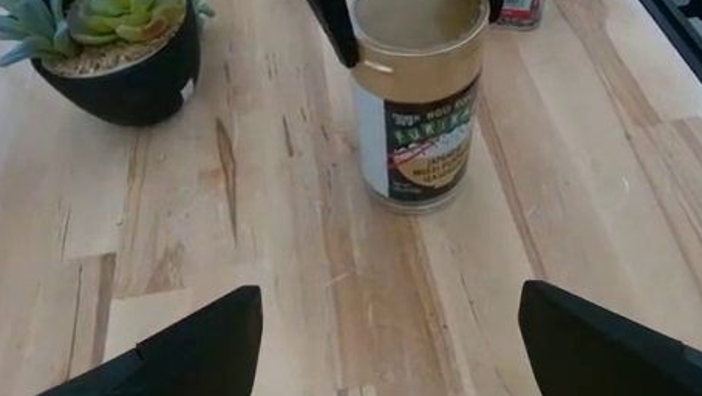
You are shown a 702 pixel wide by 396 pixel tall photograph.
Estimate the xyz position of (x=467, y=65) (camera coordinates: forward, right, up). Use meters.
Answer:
(0.199, 0.046, 0.052)

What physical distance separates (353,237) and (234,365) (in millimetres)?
190

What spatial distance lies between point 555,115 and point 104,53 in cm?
26.9

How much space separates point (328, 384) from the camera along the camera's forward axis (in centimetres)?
23.0

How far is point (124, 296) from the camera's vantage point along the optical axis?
0.27m

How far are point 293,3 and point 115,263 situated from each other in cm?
24.5

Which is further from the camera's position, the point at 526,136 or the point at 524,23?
the point at 524,23

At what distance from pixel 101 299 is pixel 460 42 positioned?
22.4 cm

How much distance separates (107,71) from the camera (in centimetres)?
28.4

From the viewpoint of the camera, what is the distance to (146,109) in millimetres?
318

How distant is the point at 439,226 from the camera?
0.27 m

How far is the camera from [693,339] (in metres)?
0.23

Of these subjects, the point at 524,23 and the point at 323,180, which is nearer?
the point at 323,180

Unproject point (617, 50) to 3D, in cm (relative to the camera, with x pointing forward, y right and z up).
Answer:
(33.9, 17.8, 9.9)

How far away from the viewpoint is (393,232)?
0.900ft

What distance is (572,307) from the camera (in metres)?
0.09

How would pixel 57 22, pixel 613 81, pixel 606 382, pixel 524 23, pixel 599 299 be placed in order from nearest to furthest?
pixel 606 382 < pixel 599 299 < pixel 57 22 < pixel 613 81 < pixel 524 23

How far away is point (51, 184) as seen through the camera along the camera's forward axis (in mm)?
321

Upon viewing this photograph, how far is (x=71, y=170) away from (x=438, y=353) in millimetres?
259

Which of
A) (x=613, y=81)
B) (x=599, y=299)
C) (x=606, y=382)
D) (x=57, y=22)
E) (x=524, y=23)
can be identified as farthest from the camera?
(x=524, y=23)

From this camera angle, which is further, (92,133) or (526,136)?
(92,133)

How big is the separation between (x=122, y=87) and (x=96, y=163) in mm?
63

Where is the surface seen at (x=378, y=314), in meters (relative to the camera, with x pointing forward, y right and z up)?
(0.248, 0.013, -0.058)
